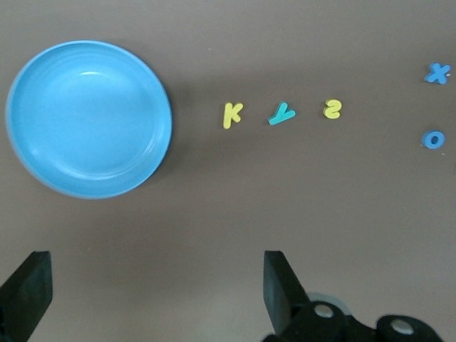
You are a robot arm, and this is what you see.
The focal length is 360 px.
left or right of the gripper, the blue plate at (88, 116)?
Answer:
left
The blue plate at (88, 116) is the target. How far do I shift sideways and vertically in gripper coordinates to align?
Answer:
left: 10.6 cm and up: 4.5 cm
